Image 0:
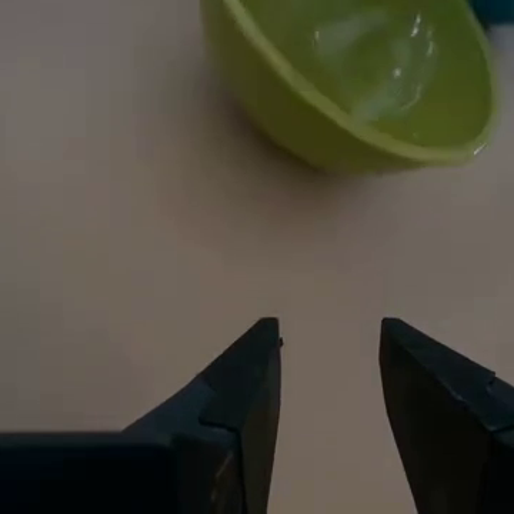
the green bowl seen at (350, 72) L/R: right
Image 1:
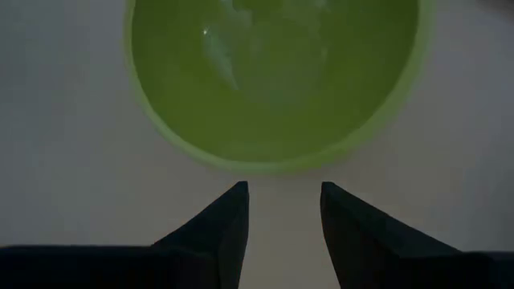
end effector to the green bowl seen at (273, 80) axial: 135 mm
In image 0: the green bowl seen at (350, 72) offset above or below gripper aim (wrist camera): up 69 mm
